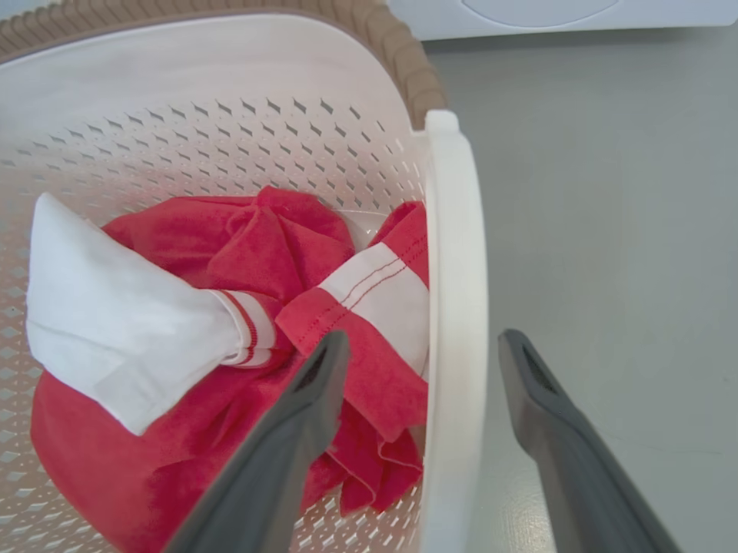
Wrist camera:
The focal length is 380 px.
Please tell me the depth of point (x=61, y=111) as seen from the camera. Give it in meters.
0.17 m
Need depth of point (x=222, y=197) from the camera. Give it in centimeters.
21 cm
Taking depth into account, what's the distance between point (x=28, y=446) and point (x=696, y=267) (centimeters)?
40 cm
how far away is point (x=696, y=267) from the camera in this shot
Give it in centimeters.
18 cm
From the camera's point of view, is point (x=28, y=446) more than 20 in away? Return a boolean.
false
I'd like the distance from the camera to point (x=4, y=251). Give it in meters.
0.23 m
